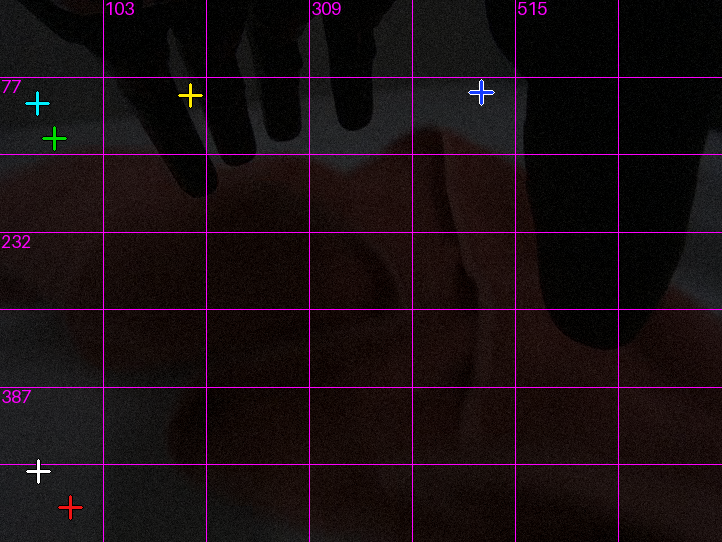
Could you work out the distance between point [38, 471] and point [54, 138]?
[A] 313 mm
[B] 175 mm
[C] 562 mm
C

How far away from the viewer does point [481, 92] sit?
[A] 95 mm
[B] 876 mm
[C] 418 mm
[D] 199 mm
B

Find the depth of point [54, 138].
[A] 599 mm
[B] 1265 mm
A

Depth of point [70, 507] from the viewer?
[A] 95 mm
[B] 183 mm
B

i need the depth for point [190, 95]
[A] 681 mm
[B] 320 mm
A

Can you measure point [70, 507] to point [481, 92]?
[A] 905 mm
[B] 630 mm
A

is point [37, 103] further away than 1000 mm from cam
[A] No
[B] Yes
A

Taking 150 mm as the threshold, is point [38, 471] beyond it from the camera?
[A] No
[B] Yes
B

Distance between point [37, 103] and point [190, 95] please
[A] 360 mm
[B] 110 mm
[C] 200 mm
C

